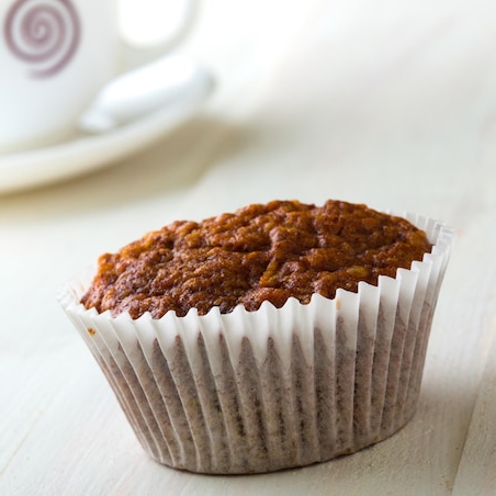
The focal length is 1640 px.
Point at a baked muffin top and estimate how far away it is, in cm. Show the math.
Position in the image: (256, 259)
Opposite edges: (81, 299), (424, 233)
Apparent size = √((424 − 81)² + (299 − 233)²) = 349 px
Physical size ≈ 7.2 cm
Depth = focal length × physical size / apparent size = 1640 × 7.2 / 349 = 33.8 cm
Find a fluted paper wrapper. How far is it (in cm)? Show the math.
Position in the image: (270, 372)
Opposite edges: (119, 398), (425, 342)
Apparent size = √((425 − 119)² + (398 − 342)²) = 311 px
Physical size ≈ 6.3 cm
Depth = focal length × physical size / apparent size = 1640 × 6.3 / 311 = 33.2 cm
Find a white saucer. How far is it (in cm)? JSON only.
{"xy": [76, 156], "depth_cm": 46.8}
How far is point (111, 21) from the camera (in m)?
0.491
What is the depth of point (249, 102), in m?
0.540
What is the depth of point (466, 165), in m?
0.462
